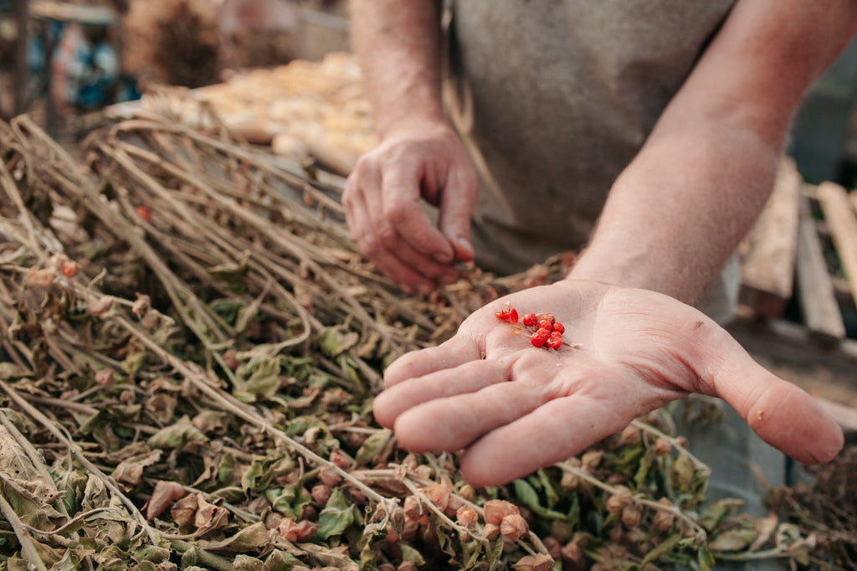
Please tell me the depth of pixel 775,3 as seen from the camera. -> The range from the camera to pixel 775,3 is 479 mm.
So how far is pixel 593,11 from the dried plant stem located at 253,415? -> The real-world distance between pixel 593,11 and the dried plant stem located at 253,415 is approximately 341 mm.
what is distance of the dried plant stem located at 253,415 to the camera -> The depth at the dried plant stem located at 253,415 is 397 mm.
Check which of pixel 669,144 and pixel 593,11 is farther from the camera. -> Of pixel 669,144 and pixel 593,11, the more remote from the camera is pixel 593,11.
